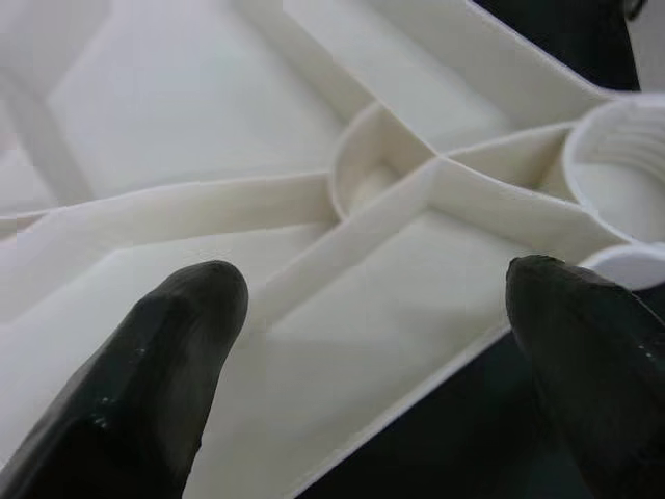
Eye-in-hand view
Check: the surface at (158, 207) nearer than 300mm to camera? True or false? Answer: true
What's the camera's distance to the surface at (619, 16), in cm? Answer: Depth: 16.9cm.
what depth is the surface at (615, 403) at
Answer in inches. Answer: 2.4in or so.
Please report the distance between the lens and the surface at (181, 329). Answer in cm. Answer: 6.7cm.
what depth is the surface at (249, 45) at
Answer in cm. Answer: Looks like 18.5cm.
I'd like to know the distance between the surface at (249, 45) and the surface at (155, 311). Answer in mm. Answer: Estimated: 153mm.
